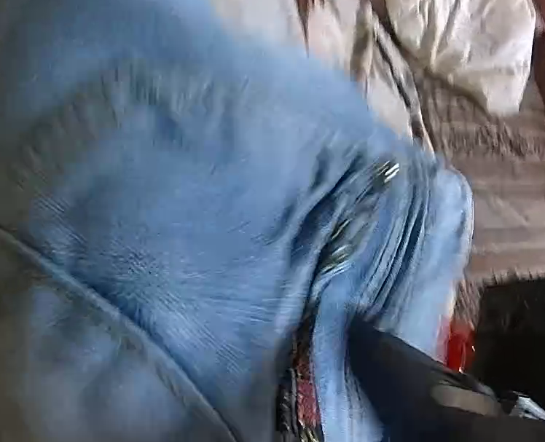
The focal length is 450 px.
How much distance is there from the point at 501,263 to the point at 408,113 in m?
0.29

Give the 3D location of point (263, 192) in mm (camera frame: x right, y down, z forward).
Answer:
(-2, -7, 105)

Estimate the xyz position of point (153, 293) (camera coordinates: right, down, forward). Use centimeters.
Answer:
(-2.2, 1.4, 8.2)

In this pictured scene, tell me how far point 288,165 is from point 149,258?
0.150 feet

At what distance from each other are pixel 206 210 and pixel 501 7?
82.9 cm

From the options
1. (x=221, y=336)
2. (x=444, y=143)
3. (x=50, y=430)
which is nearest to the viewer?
(x=50, y=430)

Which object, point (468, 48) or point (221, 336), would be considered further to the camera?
point (468, 48)

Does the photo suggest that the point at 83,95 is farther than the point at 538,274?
No

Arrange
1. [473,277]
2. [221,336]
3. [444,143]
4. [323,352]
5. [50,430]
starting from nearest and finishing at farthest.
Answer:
[50,430] < [221,336] < [323,352] < [473,277] < [444,143]

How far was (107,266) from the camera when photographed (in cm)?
7.8

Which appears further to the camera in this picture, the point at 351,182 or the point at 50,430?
the point at 351,182

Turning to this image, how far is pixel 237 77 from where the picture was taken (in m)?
0.11

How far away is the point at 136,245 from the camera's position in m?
0.08

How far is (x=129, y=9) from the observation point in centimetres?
9.3

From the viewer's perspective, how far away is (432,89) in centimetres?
77.8

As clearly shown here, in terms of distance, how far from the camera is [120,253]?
0.08 metres

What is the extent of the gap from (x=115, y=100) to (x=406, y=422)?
95 millimetres

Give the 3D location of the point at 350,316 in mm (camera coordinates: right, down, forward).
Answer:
(22, 26, 120)

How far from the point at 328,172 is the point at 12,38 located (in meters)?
0.09

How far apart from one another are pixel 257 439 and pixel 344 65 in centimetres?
41.4

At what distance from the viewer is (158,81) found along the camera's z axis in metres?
0.09

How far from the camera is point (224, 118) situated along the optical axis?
0.10 m

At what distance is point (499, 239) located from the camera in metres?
0.69
